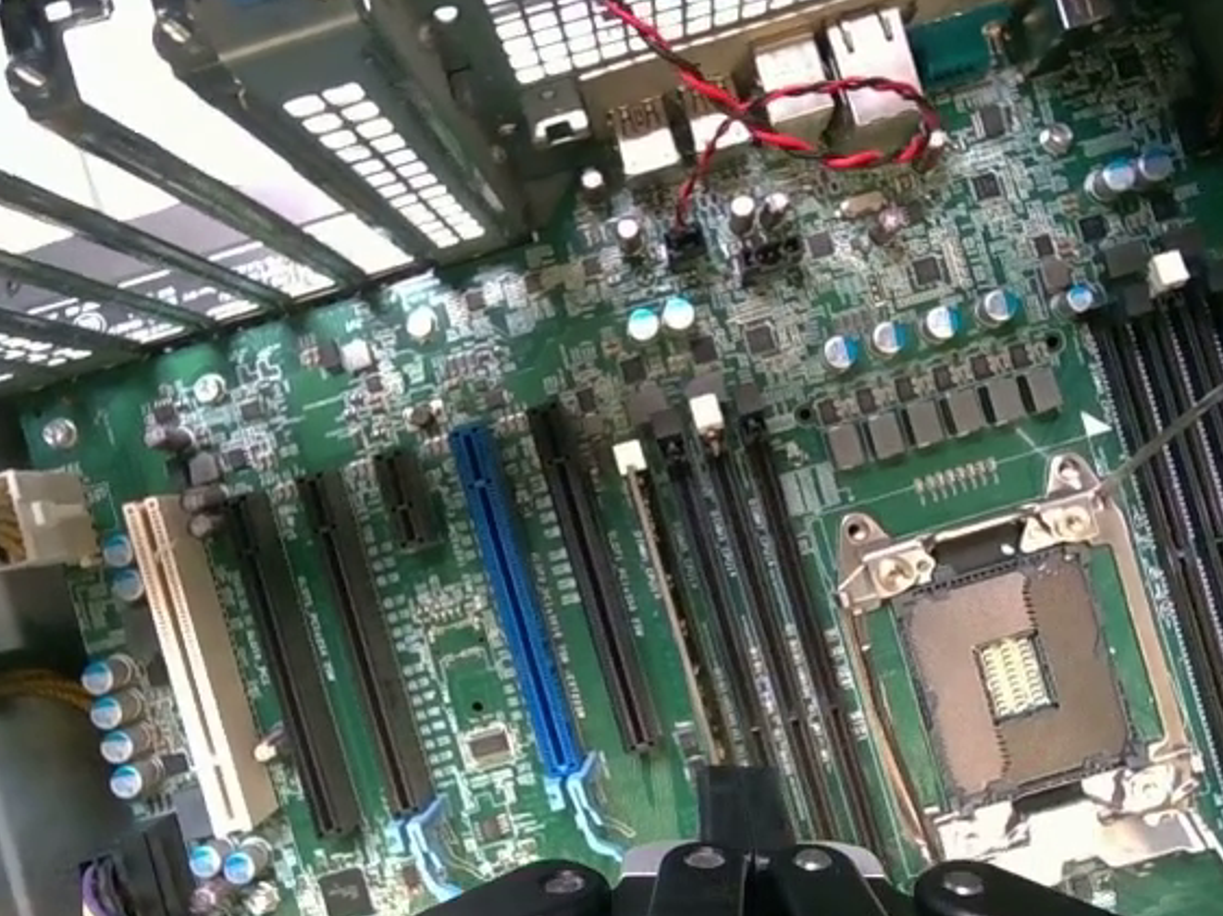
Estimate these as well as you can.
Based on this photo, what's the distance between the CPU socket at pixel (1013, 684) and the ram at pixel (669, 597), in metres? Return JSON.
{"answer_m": 0.092}
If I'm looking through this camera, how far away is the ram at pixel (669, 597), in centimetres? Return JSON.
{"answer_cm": 21.7}
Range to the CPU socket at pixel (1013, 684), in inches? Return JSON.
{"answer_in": 8.7}
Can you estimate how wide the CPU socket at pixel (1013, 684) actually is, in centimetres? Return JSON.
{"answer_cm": 7.9}
